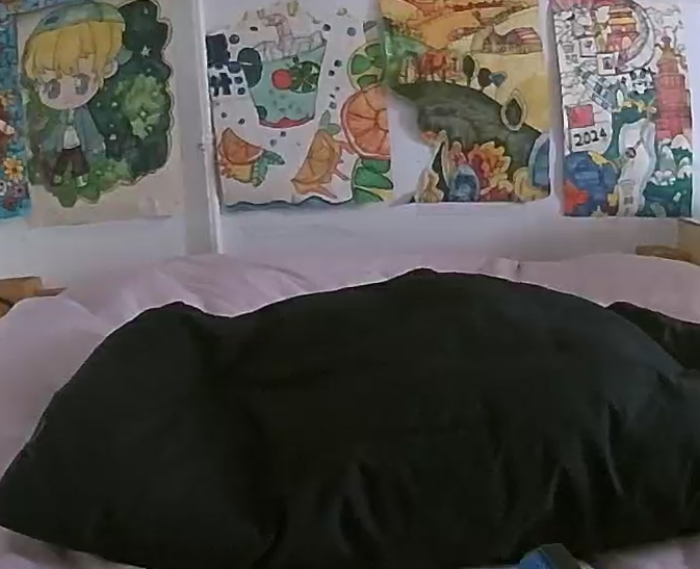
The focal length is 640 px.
When the point at (x=651, y=44) and the point at (x=697, y=507) are compared by camera distance, the farther is the point at (x=651, y=44).
When the point at (x=318, y=141) and the point at (x=49, y=325) are compared by camera distance, the farther is the point at (x=318, y=141).
When the point at (x=695, y=201) and the point at (x=697, y=407) are compared by camera distance, the farther is the point at (x=695, y=201).
The point at (x=660, y=270) lies at roughly 31 inches from the camera.
